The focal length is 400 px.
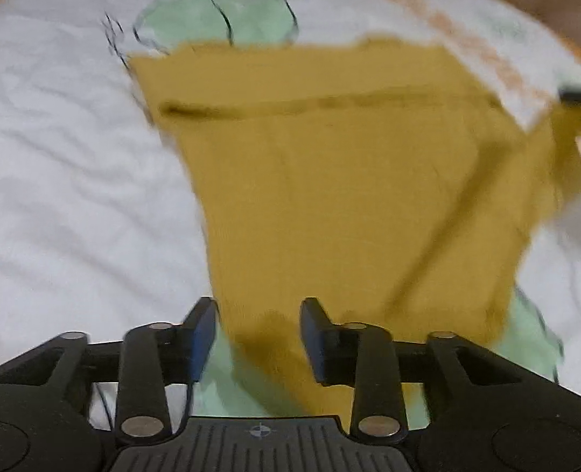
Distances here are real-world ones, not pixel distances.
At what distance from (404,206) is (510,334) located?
0.388ft

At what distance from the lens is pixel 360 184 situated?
0.951ft

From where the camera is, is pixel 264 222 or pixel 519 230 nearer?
pixel 264 222

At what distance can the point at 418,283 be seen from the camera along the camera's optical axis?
23.6 centimetres

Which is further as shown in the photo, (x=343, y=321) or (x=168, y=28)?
(x=168, y=28)

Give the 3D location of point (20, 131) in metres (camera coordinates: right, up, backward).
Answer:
(-0.227, 0.087, -0.274)

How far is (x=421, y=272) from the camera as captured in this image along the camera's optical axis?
0.795ft

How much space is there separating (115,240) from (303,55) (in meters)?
0.307

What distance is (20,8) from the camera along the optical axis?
1.486 ft

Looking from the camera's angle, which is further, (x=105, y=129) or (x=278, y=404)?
(x=105, y=129)

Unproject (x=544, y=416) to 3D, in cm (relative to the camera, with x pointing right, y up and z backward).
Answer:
(4.7, -3.3, -5.6)

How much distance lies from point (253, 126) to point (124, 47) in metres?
0.231

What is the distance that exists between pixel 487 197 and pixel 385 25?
0.381 metres

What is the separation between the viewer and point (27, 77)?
1.087 feet

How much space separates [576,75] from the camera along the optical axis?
2.013 feet

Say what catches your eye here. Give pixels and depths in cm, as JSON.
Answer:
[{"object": "mustard-yellow garment", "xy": [350, 191], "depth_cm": 28.3}, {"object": "bedsheet", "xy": [11, 191], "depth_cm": 23.3}]

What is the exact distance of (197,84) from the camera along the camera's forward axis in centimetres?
35.1

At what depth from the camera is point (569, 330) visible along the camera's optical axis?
222mm
